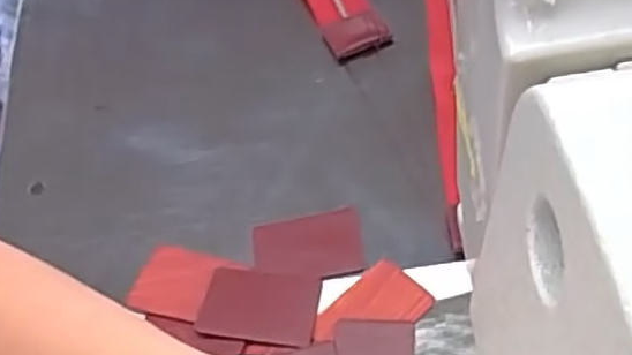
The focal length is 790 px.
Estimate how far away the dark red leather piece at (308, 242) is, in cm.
38.0
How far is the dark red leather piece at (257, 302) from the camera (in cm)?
36.3
